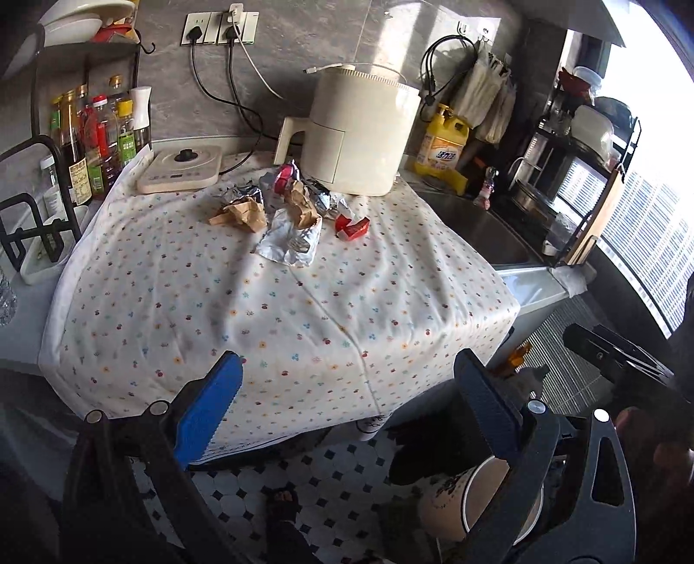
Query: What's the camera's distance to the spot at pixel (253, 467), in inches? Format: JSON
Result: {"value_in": 32.3}
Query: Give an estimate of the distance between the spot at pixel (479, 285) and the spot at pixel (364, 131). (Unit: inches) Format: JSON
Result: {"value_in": 13.5}
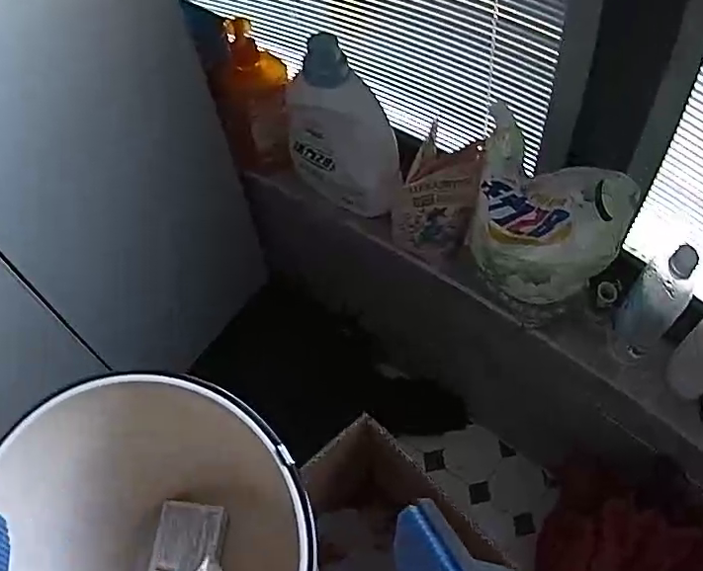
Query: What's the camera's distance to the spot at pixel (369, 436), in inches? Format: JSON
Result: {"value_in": 25.5}
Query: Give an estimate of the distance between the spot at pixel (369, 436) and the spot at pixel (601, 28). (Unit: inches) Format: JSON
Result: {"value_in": 19.1}
